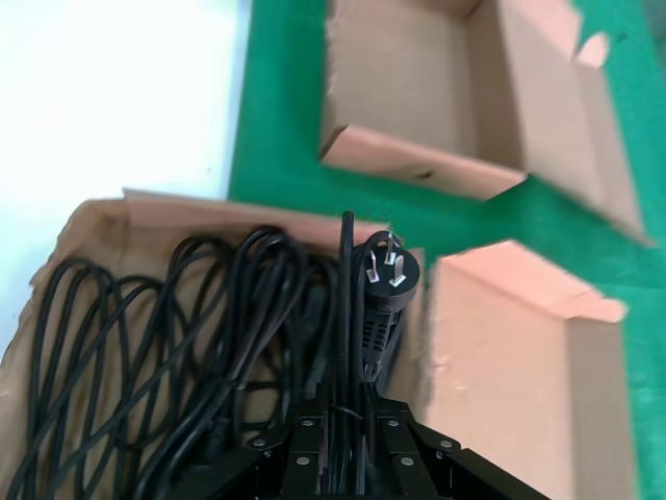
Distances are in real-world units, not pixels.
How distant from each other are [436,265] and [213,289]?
0.549 feet

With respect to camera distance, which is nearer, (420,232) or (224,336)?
(224,336)

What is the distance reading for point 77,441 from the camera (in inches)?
9.09

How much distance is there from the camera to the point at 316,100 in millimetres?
364

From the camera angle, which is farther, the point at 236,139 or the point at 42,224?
the point at 236,139

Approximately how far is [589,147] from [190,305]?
465 millimetres

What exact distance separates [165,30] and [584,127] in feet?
1.514

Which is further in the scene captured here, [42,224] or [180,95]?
[180,95]

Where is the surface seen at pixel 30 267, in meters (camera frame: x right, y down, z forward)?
(-0.196, 0.010, 0.259)

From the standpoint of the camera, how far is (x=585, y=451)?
1.110 ft

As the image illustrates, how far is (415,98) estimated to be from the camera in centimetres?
40.4

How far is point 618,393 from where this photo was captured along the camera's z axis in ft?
1.155

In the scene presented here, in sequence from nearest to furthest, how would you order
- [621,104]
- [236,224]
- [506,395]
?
[236,224], [506,395], [621,104]

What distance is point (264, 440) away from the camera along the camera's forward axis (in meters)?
0.108

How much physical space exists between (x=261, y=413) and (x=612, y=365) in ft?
1.024

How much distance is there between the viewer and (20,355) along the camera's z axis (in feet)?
0.711

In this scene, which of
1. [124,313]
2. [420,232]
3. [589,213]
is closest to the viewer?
[124,313]

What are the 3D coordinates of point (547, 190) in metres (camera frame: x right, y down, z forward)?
(0.222, -0.065, 0.423)

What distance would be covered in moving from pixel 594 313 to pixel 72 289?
1.359ft

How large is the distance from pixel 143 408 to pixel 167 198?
0.131 metres

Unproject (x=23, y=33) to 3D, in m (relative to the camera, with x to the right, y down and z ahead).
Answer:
(-0.236, -0.165, 0.305)

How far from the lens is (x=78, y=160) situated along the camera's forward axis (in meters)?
0.290

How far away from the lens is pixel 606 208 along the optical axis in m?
0.440
